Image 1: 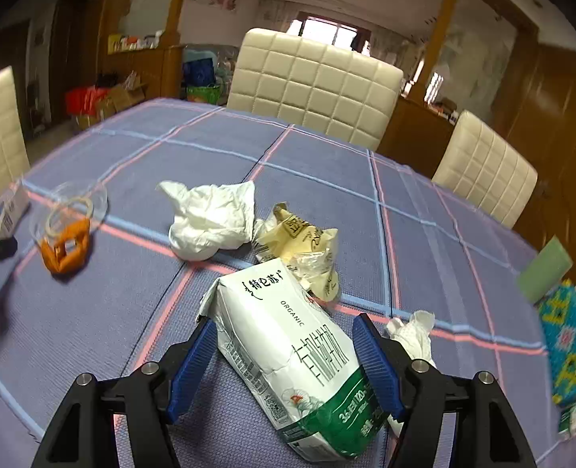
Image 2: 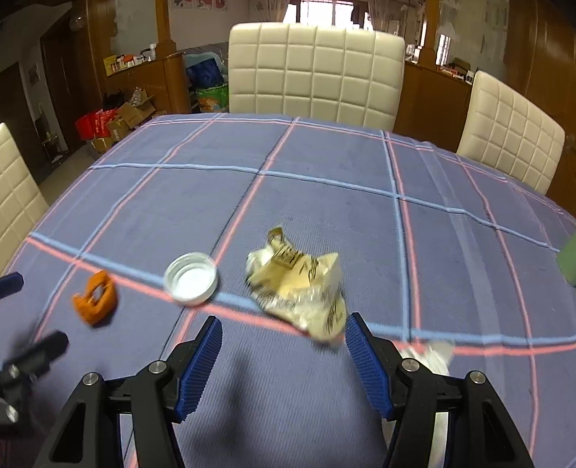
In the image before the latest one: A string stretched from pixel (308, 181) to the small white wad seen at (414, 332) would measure 20.7 centimeters.
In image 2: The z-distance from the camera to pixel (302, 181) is 26.4 centimeters.
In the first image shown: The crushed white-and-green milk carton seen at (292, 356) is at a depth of 9.2 centimeters.
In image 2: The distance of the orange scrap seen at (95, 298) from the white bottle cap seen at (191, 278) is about 9.0 centimeters.
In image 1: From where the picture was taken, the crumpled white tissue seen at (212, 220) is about 15.6 centimeters away.
